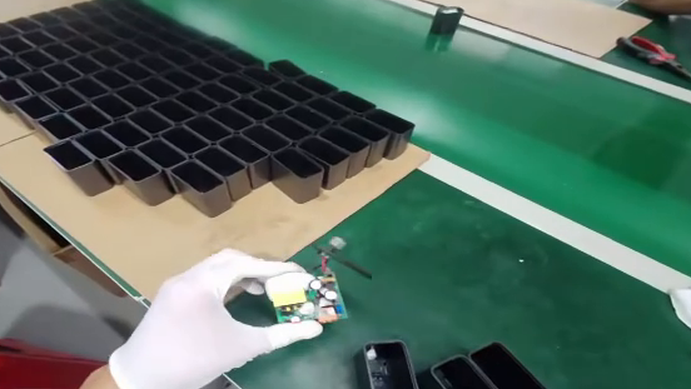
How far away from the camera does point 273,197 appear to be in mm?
446

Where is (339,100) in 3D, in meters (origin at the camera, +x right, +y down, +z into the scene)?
(-0.009, -0.146, 0.506)

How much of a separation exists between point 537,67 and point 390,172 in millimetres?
414

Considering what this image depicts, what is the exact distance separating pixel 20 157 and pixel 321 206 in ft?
1.193

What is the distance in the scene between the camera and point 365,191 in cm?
47.1

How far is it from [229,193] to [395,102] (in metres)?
0.372

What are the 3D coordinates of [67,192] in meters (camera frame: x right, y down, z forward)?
(-0.302, -0.003, 0.428)

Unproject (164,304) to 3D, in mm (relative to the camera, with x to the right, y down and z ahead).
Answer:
(-121, 98, 262)

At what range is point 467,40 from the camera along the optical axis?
0.774m

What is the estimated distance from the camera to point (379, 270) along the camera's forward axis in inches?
15.68

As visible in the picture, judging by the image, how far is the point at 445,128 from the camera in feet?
2.117

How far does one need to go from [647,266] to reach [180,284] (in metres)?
0.444

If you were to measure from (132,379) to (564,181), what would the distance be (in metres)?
0.567

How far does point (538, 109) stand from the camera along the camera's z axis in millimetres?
657

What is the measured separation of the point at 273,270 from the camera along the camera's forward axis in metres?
0.295

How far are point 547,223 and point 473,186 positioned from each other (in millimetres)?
92

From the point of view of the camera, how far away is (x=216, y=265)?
0.285 metres

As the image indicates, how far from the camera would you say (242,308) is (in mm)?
355
